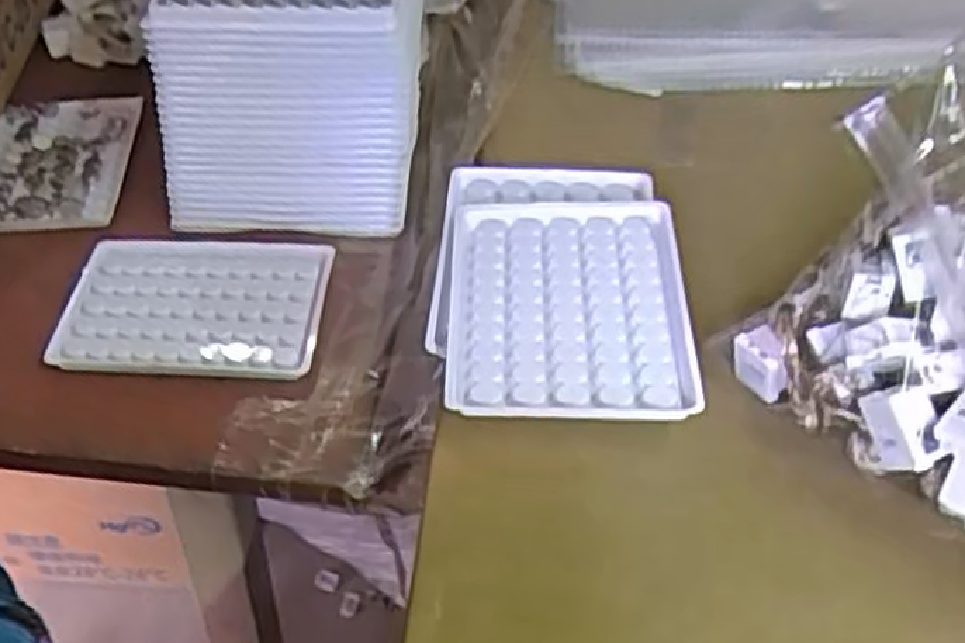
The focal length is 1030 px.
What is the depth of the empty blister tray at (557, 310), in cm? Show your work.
Endpoints: (447, 313), (689, 313)
True size ≈ 10.1 cm
Size in pixels = 689 - 447 = 242 px
Depth = focal length · true size / size in pixels = 1030 · 10.1 / 242 = 43.0 cm
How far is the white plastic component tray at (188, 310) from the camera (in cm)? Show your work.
Endpoints: (66, 303), (321, 314)
True size ≈ 12.8 cm
Size in pixels = √((321 - 66)² + (314 - 303)²) = 255 px
Depth = focal length · true size / size in pixels = 1030 · 12.8 / 255 = 51.7 cm
